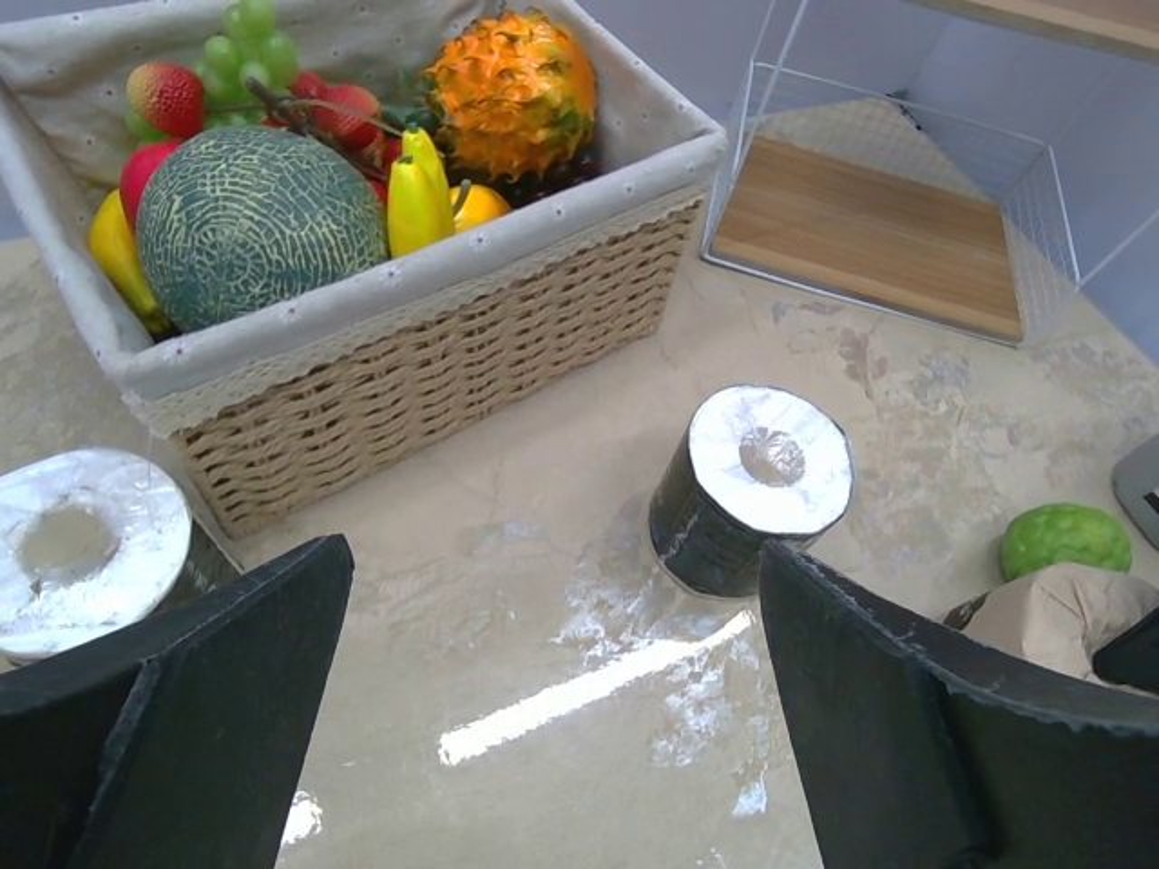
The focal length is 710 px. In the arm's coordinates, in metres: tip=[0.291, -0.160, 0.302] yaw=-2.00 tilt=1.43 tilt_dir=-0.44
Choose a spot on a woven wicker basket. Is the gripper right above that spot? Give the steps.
Woven wicker basket: at (283, 402)
Where the gripper would land: (498, 773)
Gap right in the picture ≈ -0.123 m
Gap up in the picture ≈ 0.151 m
Picture right, in the arm's axes = (cos(yaw), sin(yaw)) = (cos(-2.00), sin(-2.00)) = (-0.416, -0.909)
Picture up, in the arm's axes = (-sin(yaw), cos(yaw)) = (0.909, -0.416)
Move = gap right × picture right + gap up × picture up = -0.123 × (-0.416, -0.909) + 0.151 × (0.909, -0.416) = (0.188, 0.049) m
Target = tip + move = (0.291, -0.160) + (0.188, 0.049) = (0.479, -0.111) m
Distance to move = √(0.188² + 0.049²) = 0.194 m
Lined up (within 0.02 m)? 0.194 ≥ 0.02, so no
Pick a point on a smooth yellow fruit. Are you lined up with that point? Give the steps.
Smooth yellow fruit: at (111, 236)
Where the gripper would land: (498, 773)
Gap right in the picture ≈ -0.250 m
Gap up in the picture ≈ 0.266 m
Picture right, in the arm's axes = (cos(yaw), sin(yaw)) = (cos(-2.00), sin(-2.00)) = (-0.416, -0.909)
Picture up, in the arm's axes = (-sin(yaw), cos(yaw)) = (0.909, -0.416)
Move = gap right × picture right + gap up × picture up = -0.250 × (-0.416, -0.909) + 0.266 × (0.909, -0.416) = (0.346, 0.117) m
Target = tip + move = (0.291, -0.160) + (0.346, 0.117) = (0.637, -0.043) m
Distance to move = √(0.346² + 0.117²) = 0.365 m
Lined up (within 0.02 m)? 0.365 ≥ 0.02, so no
